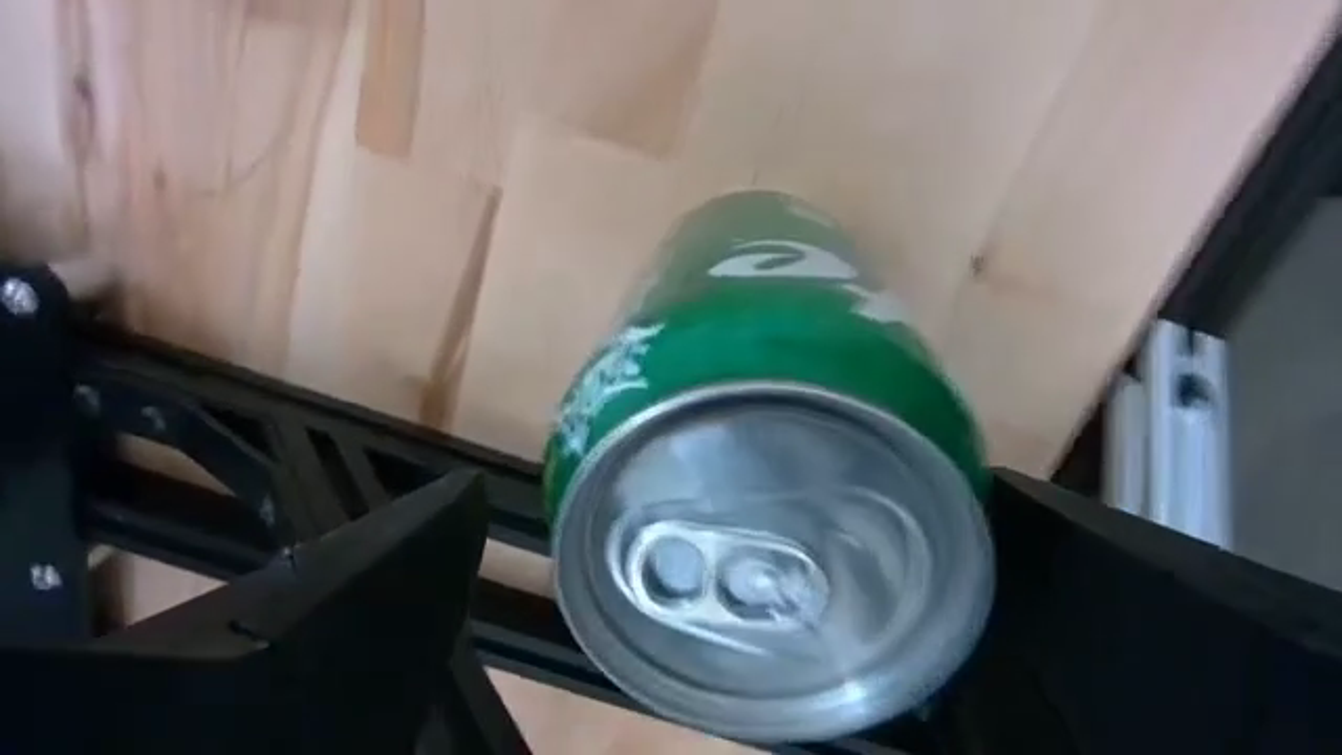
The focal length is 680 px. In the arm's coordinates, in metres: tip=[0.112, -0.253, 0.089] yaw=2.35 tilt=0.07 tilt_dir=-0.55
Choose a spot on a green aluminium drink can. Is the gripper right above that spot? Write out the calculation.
Green aluminium drink can: at (766, 420)
Spot straight below the gripper: (738, 501)
Offset right in the image ≈ 0.002 m
Offset up in the image ≈ 0.025 m
Image right, in the arm's axes = (cos(yaw), sin(yaw)) = (cos(2.35), sin(2.35)) = (-0.703, 0.711)
Image up, in the arm's axes = (-sin(yaw), cos(yaw)) = (-0.711, -0.703)
Move = offset right · image right + offset up · image up = 0.002 · (-0.703, 0.711) + 0.025 · (-0.711, -0.703) = (-0.019, -0.016) m
Goal = tip + move = (0.112, -0.253) + (-0.019, -0.016) = (0.093, -0.269) m
Distance to move = √((-0.019)² + (-0.016)²) = 0.025 m
Lined up (within 0.02 m)? 0.025 ≥ 0.02, so no
